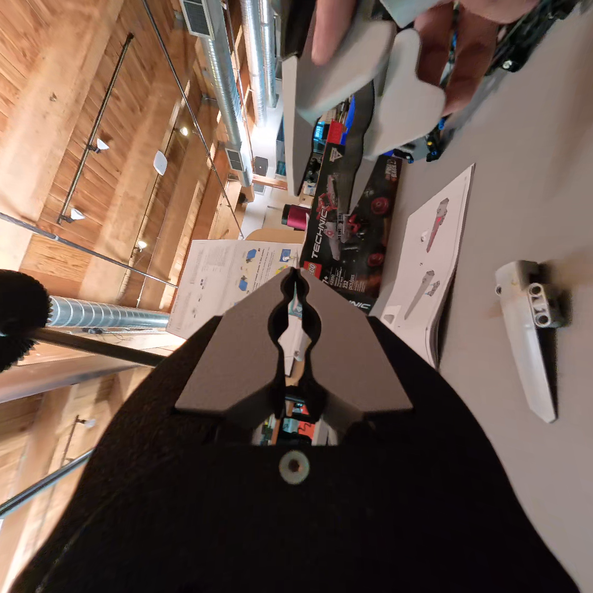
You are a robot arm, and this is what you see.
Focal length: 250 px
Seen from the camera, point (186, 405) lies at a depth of 6.5 centimetres.
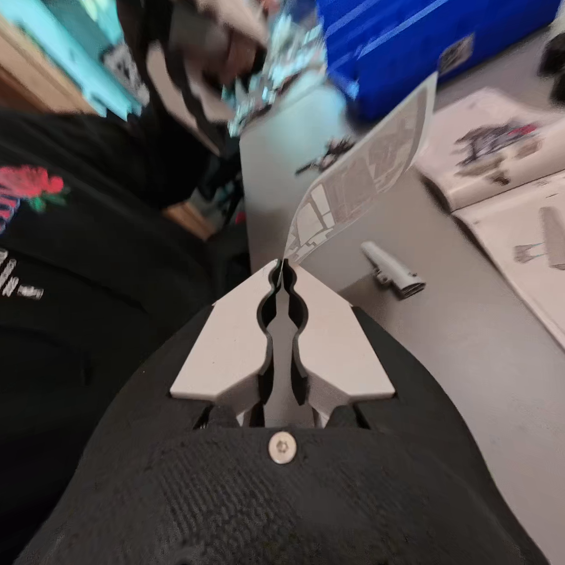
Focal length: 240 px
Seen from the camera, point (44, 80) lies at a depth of 55.5 centimetres.
